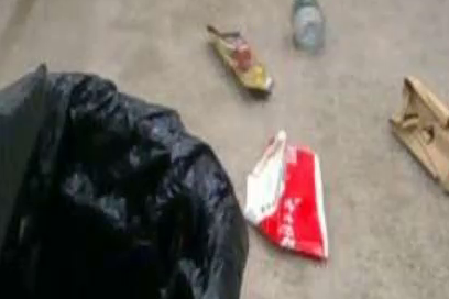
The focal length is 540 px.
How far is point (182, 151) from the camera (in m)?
0.302
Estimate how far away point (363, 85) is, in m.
0.908
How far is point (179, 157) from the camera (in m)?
0.301
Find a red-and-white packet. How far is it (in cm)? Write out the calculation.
Location: (284, 185)
Edge pixels: (276, 135), (288, 249)
Apparent span = sqrt((288 - 276)^2 + (249 - 135)^2) = 115 px
Actual span ≈ 14.5 cm
Distance = focal length * actual span / apparent span = 540 * 14.5 / 115 = 68.1 cm
